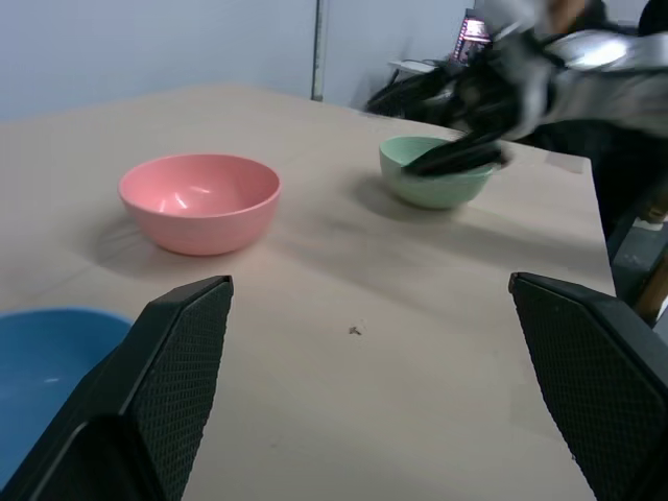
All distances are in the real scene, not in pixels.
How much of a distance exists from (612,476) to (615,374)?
0.02 m

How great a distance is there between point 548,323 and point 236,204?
362 mm

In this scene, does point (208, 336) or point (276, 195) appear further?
point (276, 195)

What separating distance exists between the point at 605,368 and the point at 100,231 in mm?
390

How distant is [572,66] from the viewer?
0.32 meters

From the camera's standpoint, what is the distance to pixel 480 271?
359mm

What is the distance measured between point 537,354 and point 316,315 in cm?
21.2

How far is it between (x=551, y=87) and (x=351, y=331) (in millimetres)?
244

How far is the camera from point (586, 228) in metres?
0.47

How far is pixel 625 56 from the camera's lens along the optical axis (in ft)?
1.17

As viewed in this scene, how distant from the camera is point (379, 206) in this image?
0.46m

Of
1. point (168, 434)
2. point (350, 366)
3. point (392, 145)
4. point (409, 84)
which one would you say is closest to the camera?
point (168, 434)

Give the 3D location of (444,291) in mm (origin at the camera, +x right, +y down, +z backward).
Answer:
(88, 32, -331)

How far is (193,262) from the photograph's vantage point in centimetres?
33.9

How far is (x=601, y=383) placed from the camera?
2.70 inches

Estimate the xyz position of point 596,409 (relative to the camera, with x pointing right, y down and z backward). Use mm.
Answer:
(45, 27, -69)

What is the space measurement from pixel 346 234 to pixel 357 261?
0.04 meters

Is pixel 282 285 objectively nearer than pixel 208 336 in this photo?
No

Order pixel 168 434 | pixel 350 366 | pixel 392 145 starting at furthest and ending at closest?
1. pixel 392 145
2. pixel 350 366
3. pixel 168 434

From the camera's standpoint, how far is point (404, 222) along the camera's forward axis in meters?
0.43

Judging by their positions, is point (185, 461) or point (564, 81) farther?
point (564, 81)

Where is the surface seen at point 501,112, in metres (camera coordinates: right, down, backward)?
(0.127, -0.107, -0.311)

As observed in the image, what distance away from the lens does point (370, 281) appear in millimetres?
335
